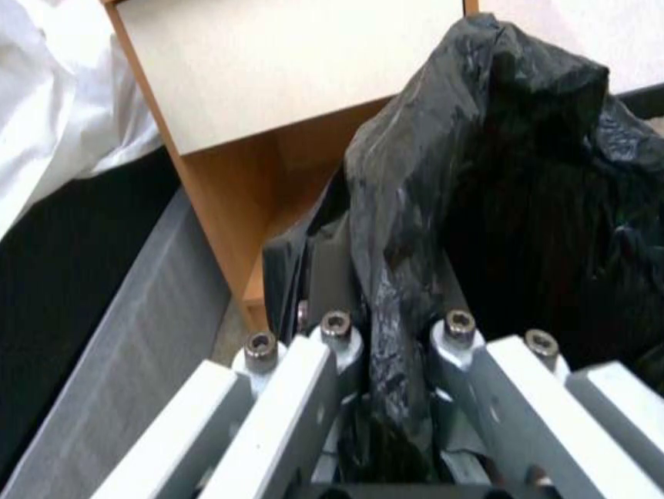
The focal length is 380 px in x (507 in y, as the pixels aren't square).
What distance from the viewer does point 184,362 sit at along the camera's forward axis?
57.0 centimetres

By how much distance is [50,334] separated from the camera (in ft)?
1.292

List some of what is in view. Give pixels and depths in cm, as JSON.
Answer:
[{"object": "nightstand", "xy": [278, 99], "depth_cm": 43.9}]

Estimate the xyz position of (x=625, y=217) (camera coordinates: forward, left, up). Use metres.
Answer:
(0.167, -0.134, 0.011)

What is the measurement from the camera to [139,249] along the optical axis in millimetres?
535

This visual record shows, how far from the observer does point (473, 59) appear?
0.126 metres

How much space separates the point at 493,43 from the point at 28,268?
0.448 m

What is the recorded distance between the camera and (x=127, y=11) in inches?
16.28

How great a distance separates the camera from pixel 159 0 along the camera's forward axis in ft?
1.319

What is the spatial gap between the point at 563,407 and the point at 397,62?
0.377m

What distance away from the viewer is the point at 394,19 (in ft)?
1.242

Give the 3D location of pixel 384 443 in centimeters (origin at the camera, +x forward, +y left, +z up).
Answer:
(8.9, -1.3, -3.4)

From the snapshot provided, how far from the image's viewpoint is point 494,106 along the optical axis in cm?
13.7

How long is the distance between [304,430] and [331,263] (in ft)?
0.163

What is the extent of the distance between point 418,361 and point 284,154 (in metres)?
0.763

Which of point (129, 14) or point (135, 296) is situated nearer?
point (129, 14)

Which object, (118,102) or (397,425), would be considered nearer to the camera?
(397,425)

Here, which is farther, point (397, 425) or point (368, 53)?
point (368, 53)
